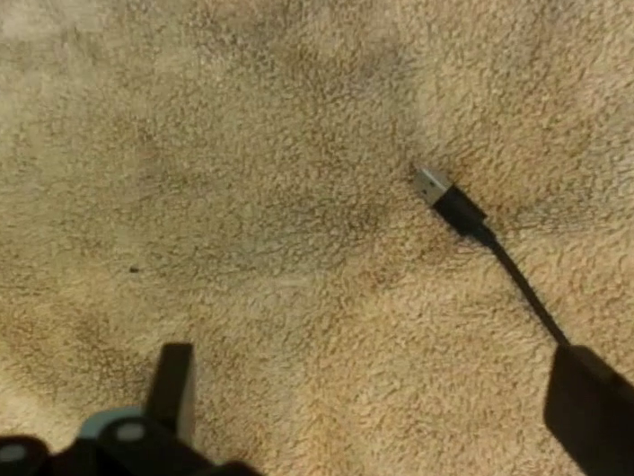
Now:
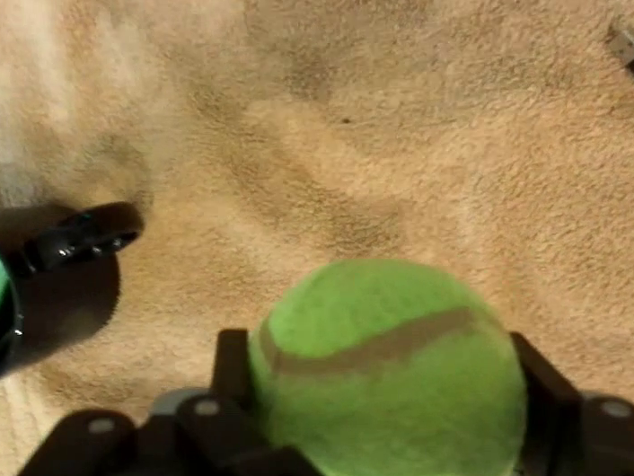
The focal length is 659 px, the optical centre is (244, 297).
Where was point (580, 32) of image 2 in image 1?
[381, 171]
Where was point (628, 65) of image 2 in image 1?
[433, 205]
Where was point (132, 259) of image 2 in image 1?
out of view
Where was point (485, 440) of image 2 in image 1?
moved
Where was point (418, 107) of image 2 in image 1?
[214, 253]
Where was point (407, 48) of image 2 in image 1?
[198, 187]
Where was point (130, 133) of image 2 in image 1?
out of view
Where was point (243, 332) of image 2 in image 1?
moved
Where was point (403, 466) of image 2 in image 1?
out of view
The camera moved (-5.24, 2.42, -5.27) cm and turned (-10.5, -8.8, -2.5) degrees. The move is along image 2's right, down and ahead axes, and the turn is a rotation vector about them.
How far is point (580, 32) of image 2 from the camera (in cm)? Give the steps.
Match in image 1: (381, 171)
Lens distortion: small
With the camera's turn undone = (381, 171) rotated by (10.5, 8.8, 2.5) degrees = (511, 39)
Parallax in x = 511 - 580 = -69 px
Pixels from centre = 511 - 244 = 267 px
Depth = (focal length * move right - pixels from centre * move ahead) / parallax = (659 * (-5.24) - 267 * (-5.27)) / (-69) = (-3453.16 - (-1407.09)) / (-69) = -2046.07 / (-69) = 29.7 cm
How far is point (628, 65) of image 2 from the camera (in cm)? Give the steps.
Match in image 1: (433, 205)
Lens distortion: small
With the camera's turn undone = (433, 205) rotated by (10.5, 8.8, 2.5) degrees = (567, 79)
Parallax in x = 567 - 628 = -61 px
Pixels from centre = 567 - 244 = 323 px
Depth = (focal length * move right - pixels from centre * move ahead) / parallax = (659 * (-5.24) - 323 * (-5.27)) / (-61) = (-3453.16 - (-1702.21)) / (-61) = -1750.95 / (-61) = 28.7 cm
